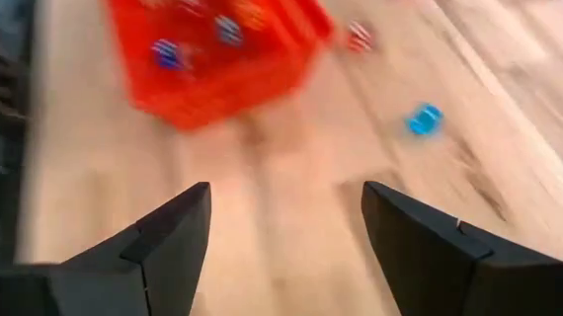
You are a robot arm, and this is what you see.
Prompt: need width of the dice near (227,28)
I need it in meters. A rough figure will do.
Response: Approx. 0.02 meters

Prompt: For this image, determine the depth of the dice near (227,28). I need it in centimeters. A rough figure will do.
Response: Approx. 24 centimeters

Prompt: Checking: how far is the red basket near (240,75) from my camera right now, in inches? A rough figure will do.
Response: Approx. 6 inches

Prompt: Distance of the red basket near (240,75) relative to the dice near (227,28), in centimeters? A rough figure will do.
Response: Approx. 9 centimeters

